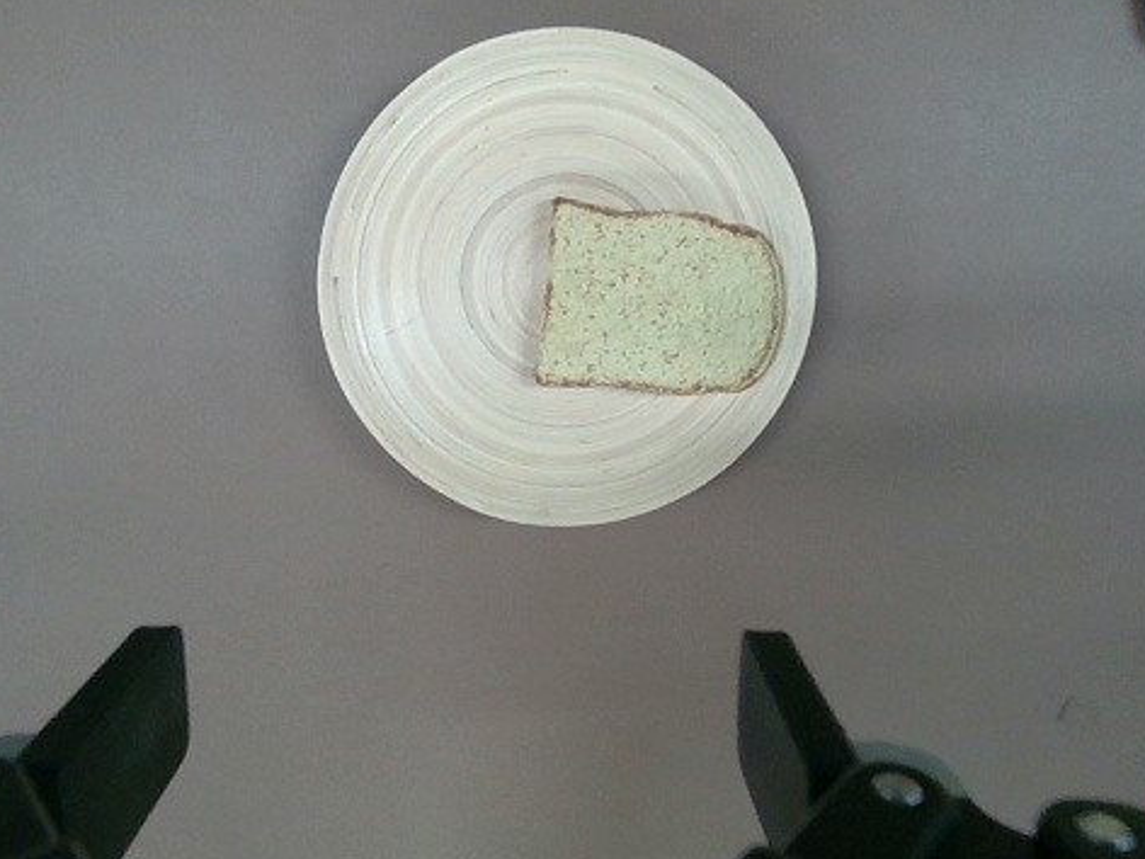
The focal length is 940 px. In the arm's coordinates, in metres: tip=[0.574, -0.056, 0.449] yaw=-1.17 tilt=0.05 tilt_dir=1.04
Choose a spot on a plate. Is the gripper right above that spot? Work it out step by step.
Plate: at (442, 370)
Spot straight below the gripper: (529, 396)
Offset right in the image ≈ -0.055 m
Offset up in the image ≈ 0.018 m
Image right, in the arm's axes = (cos(yaw), sin(yaw)) = (cos(-1.17), sin(-1.17)) = (0.390, -0.921)
Image up, in the arm's axes = (-sin(yaw), cos(yaw)) = (0.921, 0.390)
Move = offset right * image right + offset up * image up = -0.055 * (0.390, -0.921) + 0.018 * (0.921, 0.390) = (-0.005, 0.058) m
New position = tip + move = (0.574, -0.056) + (-0.005, 0.058) = (0.569, 0.002) m
Length of the move = sqrt((-0.005)^2 + 0.058^2) = 0.058 m
Lined up (within 0.02 m)? 0.058 >= 0.02, so no
